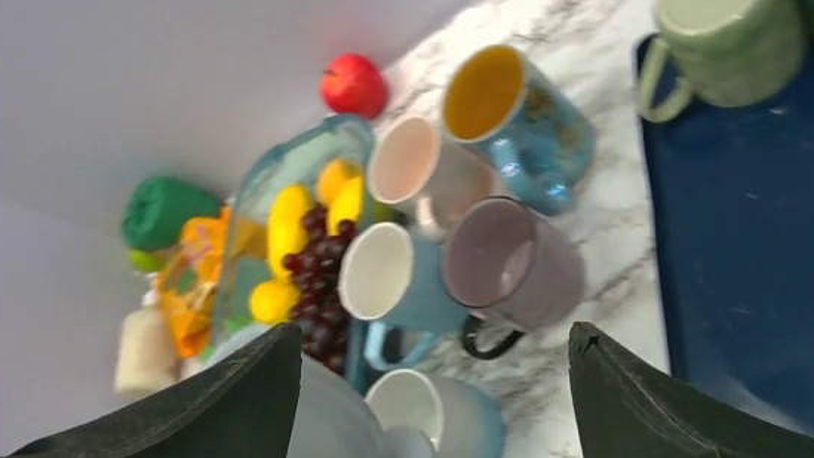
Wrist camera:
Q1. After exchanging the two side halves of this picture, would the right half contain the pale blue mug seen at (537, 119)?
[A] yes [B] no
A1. B

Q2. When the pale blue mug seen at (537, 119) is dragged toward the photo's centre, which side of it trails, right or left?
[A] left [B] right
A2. B

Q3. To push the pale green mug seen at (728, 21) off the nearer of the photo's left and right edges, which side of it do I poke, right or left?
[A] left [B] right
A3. A

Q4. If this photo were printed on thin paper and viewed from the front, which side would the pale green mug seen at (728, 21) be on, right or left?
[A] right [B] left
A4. A

